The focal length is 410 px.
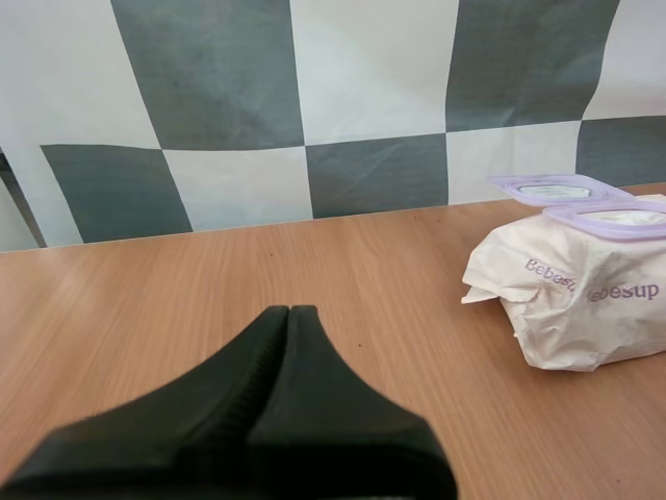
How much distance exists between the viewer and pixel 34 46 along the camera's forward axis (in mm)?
372

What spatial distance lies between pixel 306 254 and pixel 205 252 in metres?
0.103

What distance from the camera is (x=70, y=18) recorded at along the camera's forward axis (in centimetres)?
35.8

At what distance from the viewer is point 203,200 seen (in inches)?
17.88

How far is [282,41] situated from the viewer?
384 millimetres

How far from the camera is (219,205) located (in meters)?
0.456

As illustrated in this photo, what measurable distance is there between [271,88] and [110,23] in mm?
150

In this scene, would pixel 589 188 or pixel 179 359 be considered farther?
pixel 589 188

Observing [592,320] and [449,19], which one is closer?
[592,320]

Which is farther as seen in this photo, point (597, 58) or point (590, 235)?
point (597, 58)

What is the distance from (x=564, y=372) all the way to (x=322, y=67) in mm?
335

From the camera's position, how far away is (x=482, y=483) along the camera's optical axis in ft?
0.685

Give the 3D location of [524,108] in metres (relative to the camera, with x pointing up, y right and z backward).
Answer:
(0.151, 0.200, -0.435)

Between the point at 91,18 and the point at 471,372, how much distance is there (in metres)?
0.433

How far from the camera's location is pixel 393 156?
441 millimetres

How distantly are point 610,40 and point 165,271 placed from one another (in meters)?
0.487

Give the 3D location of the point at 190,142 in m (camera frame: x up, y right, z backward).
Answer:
(0.110, -0.156, -0.420)

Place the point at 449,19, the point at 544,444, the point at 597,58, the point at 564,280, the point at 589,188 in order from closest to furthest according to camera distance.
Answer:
the point at 544,444, the point at 564,280, the point at 589,188, the point at 449,19, the point at 597,58

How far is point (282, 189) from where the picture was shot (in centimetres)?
44.3

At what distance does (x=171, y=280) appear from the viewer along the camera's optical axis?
370 millimetres

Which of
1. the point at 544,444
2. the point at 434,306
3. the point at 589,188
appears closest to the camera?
the point at 544,444

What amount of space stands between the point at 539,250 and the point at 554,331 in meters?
0.063

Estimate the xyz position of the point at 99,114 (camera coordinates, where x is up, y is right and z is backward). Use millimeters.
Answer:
(136, -244, -406)
